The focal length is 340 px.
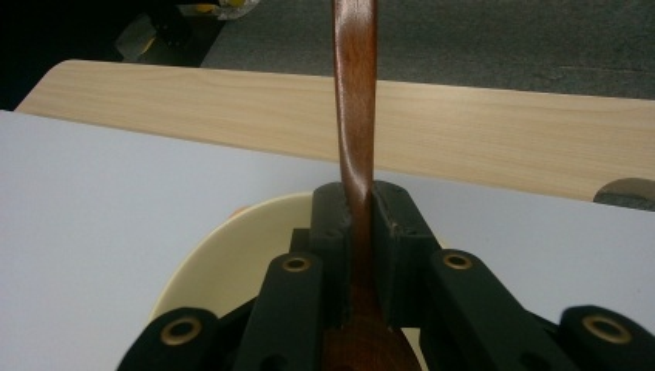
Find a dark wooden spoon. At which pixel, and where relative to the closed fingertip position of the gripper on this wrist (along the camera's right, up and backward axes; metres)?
(356,116), offset (-0.001, 0.028, 0.018)

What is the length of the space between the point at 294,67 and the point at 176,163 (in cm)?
106.5

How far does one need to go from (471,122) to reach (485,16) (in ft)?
3.75

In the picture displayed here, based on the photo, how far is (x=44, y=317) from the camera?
0.21 metres

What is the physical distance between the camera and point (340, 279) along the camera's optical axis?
7.8 centimetres

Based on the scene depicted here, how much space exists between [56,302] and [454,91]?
1.011 feet

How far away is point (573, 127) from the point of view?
21.7cm

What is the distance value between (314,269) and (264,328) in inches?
0.73

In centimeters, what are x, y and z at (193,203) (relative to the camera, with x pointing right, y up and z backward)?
(-9.0, -1.1, -22.6)

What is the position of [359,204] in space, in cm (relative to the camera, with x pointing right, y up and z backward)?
(1.0, -0.5, -9.9)

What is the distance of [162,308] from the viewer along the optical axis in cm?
12.4

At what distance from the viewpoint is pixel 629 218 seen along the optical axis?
16.5 cm

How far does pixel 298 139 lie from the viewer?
260 millimetres

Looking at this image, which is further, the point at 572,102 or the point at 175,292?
the point at 572,102

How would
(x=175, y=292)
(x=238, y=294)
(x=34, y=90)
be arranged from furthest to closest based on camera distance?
(x=34, y=90) → (x=238, y=294) → (x=175, y=292)

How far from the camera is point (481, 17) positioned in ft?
3.74

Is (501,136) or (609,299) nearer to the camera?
(609,299)

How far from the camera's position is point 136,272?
21.1 cm

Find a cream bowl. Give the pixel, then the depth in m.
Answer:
(224, 262), 0.139 m
